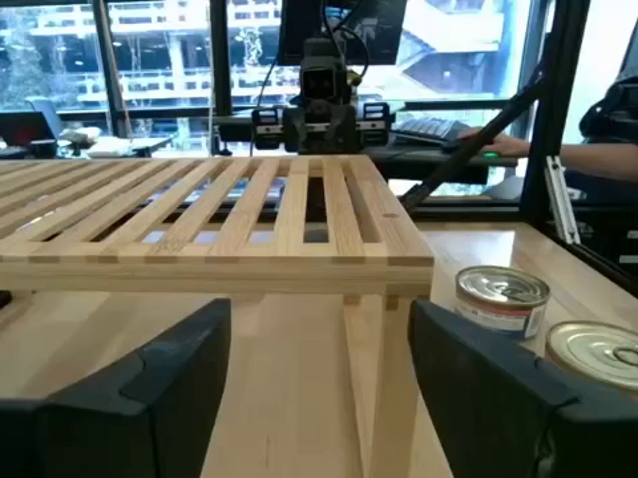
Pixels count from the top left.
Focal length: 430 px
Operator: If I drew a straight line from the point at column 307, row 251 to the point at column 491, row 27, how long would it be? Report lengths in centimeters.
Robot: approx 232.7 cm
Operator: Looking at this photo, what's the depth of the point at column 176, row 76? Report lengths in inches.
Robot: 84.4 in or so.
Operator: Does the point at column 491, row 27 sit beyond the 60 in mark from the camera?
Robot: Yep
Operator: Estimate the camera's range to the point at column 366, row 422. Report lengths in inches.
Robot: It's 12.1 in away.
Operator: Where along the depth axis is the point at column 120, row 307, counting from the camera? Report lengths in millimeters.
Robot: It's roughly 452 mm from the lens.
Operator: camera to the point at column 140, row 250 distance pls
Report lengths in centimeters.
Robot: Depth: 19.3 cm.
